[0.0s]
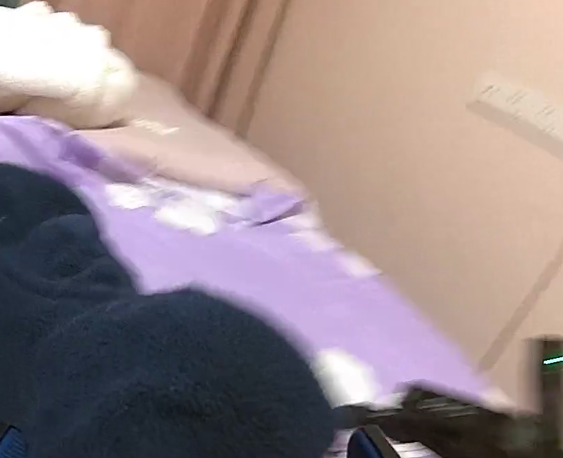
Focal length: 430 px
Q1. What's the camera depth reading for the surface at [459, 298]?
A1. 1.00 m

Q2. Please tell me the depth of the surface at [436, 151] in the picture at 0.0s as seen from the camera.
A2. 1.08 m

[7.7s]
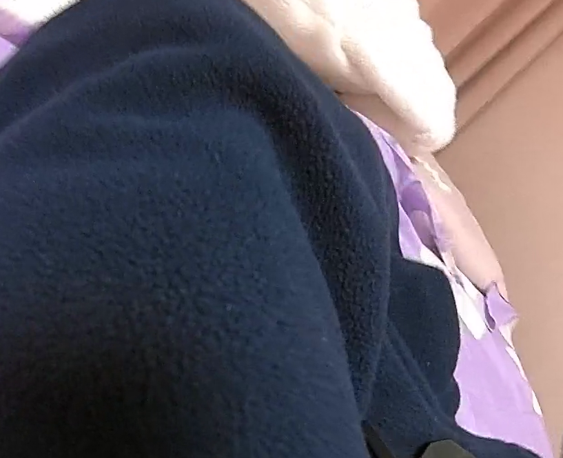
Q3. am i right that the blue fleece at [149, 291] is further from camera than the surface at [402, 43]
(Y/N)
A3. N

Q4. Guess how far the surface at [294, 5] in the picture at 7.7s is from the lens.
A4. 0.46 m

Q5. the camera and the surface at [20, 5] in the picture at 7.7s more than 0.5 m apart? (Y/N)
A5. N

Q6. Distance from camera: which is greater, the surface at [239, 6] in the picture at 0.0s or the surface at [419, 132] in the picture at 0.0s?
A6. the surface at [239, 6] in the picture at 0.0s

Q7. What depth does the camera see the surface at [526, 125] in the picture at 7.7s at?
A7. 1.29 m

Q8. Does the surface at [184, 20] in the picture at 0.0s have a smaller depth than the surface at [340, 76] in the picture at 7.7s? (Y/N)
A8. N

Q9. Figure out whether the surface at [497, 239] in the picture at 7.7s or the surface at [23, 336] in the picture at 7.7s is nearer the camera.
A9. the surface at [23, 336] in the picture at 7.7s

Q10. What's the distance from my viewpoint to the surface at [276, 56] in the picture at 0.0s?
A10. 1.53 m

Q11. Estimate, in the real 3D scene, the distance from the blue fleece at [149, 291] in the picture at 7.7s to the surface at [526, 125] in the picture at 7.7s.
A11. 1.58 m

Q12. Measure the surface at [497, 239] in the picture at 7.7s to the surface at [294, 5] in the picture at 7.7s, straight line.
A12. 1.08 m

